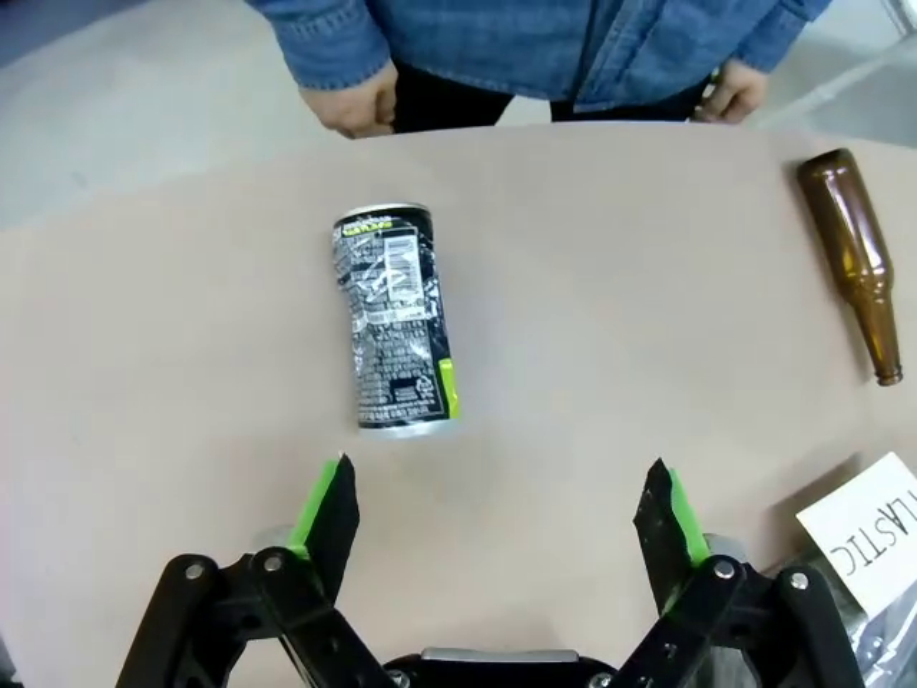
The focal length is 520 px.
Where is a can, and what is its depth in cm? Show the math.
Pixel: (383, 242)
Edge pixels: (377, 205), (412, 434)
Size in pixels = √((412 − 377)² + (434 − 205)²) = 232 px
Physical size ≈ 11.2 cm
Distance from the camera = focal length × physical size ÷ size in pixels = 520 × 11.2 ÷ 232 = 25.1 cm
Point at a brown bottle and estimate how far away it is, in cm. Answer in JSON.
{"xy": [828, 178], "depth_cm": 30.6}
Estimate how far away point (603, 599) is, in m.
0.297
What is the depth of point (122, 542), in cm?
25.3
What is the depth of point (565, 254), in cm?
30.9
